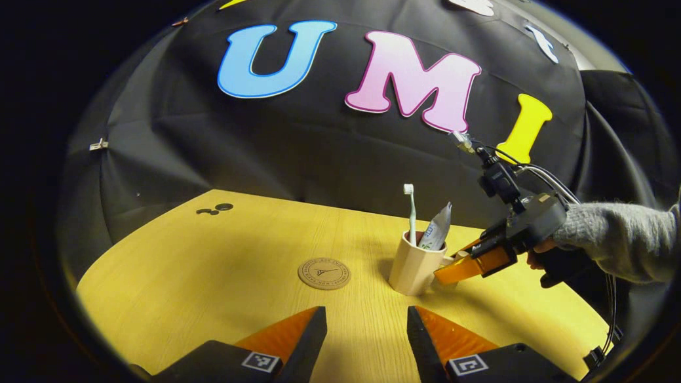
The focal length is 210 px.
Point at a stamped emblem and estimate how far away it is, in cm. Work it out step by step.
Position in the image: (324, 273)
Opposite edges: (297, 273), (350, 273)
Size in pixels = 350 - 297 = 53 px
Physical size: about 9.2 cm
Distance = focal length * physical size / size in pixels = 210 * 9.2 / 53 = 36.5 cm
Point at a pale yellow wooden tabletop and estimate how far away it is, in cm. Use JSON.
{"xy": [214, 279], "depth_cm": 25.5}
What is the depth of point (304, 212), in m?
0.579
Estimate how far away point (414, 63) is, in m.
0.409
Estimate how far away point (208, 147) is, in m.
0.466
